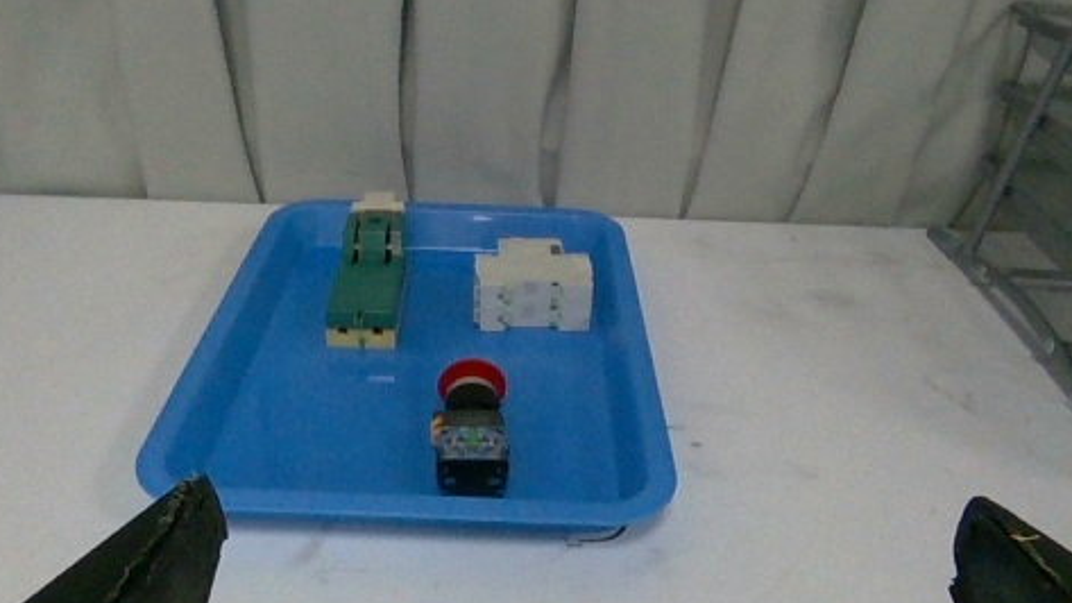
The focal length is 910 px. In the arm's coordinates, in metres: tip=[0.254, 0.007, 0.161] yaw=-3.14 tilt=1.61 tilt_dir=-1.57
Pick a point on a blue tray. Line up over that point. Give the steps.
Blue tray: pixel (291, 425)
Spot straight below the gripper: below the picture
Gap right in the picture ~ -0.111 m
Gap up in the picture ~ 0.337 m
Picture right, in the arm's axes = (cos(yaw), sin(yaw)) = (cos(-3.14), sin(-3.14)) = (-1.000, -0.002)
Picture up, in the arm's axes = (-sin(yaw), cos(yaw)) = (0.002, -1.000)
Move = gap right * picture right + gap up * picture up = -0.111 * (-1.000, -0.002) + 0.337 * (0.002, -1.000) = (0.112, -0.337) m
Goal = tip + move = (0.254, 0.007) + (0.112, -0.337) = (0.366, -0.330) m
Length of the move = sqrt(0.112**2 + (-0.337)**2) = 0.355 m
Lined up before moving (within 0.02 m)? 0.355 >= 0.02, so no
